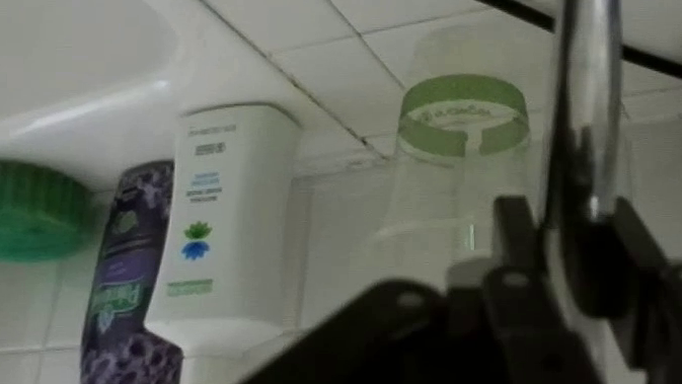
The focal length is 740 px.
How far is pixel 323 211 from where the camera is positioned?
53.3cm

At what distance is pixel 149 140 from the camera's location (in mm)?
515

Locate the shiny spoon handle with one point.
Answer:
[587, 0]

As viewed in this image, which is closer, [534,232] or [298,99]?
[534,232]

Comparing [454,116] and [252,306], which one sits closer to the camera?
[454,116]

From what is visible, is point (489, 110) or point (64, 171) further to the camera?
point (64, 171)

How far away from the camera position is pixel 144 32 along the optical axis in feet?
1.491

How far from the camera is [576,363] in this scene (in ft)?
0.312

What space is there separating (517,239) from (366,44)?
26.0 cm

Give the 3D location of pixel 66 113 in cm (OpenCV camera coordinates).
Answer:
(-17.1, -5.0, 49.0)

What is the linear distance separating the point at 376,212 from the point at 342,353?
0.406m

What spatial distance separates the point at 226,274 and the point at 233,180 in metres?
0.055

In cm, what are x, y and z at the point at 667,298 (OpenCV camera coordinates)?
(5.3, 1.7, 11.7)

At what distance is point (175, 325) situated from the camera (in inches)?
16.40

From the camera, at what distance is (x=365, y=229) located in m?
0.510

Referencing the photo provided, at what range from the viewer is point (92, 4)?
491 mm

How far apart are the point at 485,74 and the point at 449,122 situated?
0.032 metres

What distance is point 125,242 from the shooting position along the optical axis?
0.528 meters
